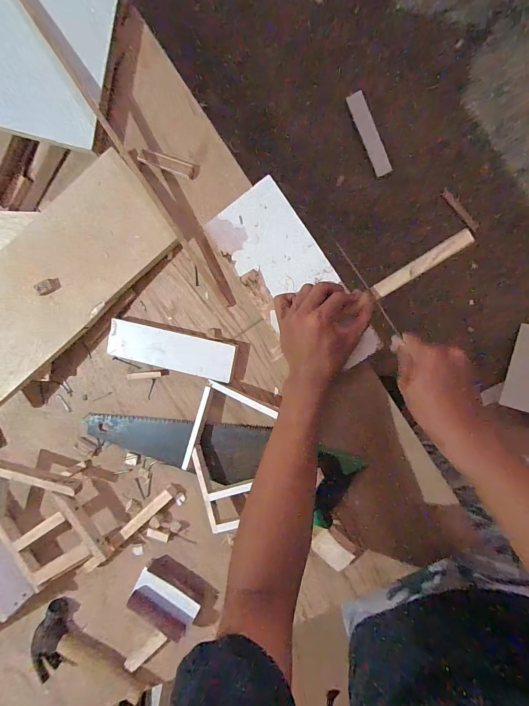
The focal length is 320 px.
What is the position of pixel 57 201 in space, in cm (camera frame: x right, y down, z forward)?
(-32.5, -24.1, 49.9)

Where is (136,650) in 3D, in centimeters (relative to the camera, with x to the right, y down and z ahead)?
(-21.5, 49.8, 55.2)

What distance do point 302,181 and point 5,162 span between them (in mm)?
465

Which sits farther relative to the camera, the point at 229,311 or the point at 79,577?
the point at 79,577

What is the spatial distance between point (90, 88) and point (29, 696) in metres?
1.072

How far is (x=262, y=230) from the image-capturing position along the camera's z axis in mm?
440

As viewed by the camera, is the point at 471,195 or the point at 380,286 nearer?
the point at 380,286

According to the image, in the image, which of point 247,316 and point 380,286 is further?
point 247,316

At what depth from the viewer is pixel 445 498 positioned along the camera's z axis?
1.421ft

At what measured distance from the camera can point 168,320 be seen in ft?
1.640

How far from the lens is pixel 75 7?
1.490 ft

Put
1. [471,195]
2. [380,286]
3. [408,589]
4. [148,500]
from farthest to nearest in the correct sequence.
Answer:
[471,195], [148,500], [408,589], [380,286]

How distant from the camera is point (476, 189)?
1.027 metres

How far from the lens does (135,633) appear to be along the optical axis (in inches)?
21.70

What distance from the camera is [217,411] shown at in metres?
0.494

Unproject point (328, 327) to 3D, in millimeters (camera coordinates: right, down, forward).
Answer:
(75, -30, 363)

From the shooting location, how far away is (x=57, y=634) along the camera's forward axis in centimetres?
58.7

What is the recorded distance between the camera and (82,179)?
47.9cm

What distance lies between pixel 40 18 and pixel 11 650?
108.2cm

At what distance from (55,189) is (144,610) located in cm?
69.9

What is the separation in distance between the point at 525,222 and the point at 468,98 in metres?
0.465

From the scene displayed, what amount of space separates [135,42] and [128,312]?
40.6 centimetres

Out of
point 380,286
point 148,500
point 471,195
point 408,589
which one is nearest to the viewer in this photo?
point 380,286
